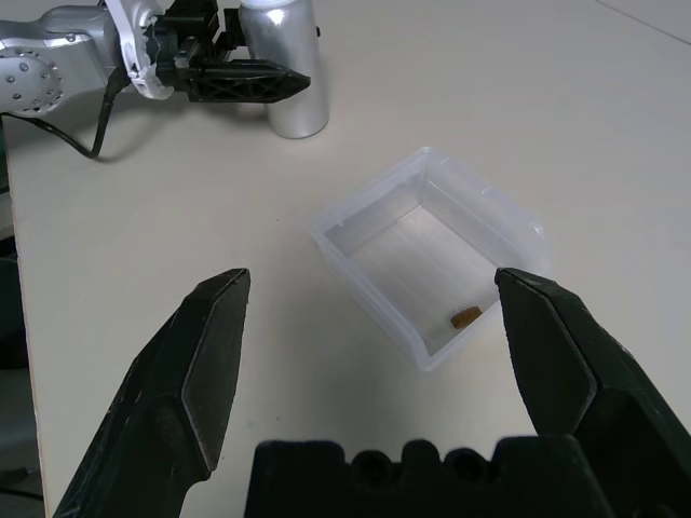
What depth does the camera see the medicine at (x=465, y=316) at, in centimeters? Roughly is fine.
25 cm
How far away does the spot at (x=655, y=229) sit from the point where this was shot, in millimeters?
274 mm
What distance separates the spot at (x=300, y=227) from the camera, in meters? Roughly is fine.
0.30 m
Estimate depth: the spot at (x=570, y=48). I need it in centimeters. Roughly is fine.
40 cm
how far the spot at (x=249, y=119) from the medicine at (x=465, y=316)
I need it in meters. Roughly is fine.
0.25 m
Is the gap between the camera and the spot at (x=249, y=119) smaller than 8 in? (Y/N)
N
